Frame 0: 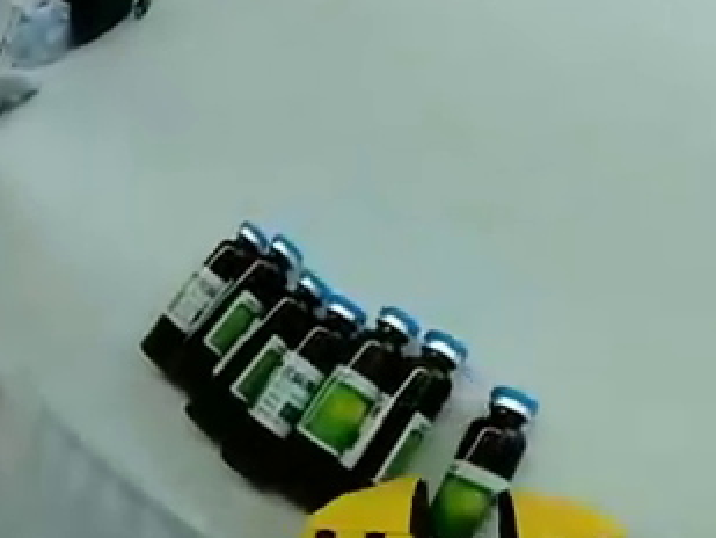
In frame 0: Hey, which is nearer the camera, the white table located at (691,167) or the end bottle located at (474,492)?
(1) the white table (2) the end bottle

(2)

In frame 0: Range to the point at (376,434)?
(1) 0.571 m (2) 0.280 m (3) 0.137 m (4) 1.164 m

(3)

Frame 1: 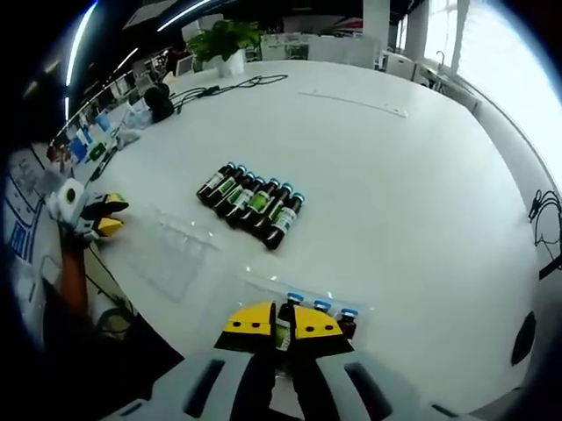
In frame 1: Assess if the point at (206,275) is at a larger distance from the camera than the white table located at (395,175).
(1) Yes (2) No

(2)

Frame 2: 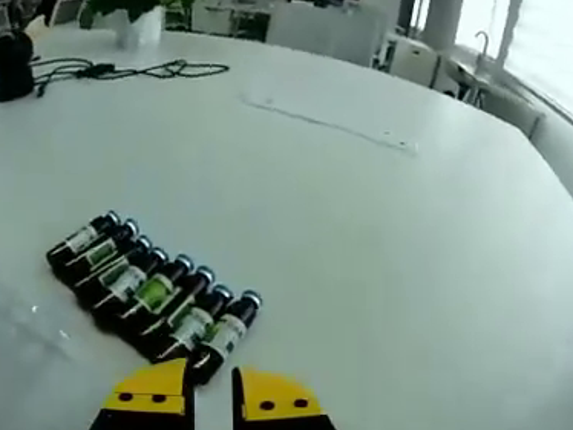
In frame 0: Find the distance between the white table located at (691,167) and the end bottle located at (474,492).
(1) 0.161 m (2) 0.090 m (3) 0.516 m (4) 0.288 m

(1)

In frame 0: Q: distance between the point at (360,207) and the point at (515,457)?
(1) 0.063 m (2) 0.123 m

(2)

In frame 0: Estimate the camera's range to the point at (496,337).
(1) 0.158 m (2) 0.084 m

(1)

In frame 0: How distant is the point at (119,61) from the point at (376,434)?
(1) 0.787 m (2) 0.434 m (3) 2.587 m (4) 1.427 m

(2)

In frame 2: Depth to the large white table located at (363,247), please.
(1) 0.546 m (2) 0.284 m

(2)

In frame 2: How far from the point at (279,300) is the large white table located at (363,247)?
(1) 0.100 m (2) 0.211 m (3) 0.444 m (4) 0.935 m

(1)

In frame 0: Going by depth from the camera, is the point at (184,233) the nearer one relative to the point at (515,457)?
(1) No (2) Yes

(1)

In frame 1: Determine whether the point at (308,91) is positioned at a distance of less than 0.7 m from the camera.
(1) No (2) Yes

(2)

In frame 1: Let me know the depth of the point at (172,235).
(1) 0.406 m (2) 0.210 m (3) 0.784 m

(2)

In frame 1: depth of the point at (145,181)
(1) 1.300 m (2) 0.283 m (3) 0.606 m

(2)

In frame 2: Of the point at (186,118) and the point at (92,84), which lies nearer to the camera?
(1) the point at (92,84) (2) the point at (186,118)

(2)

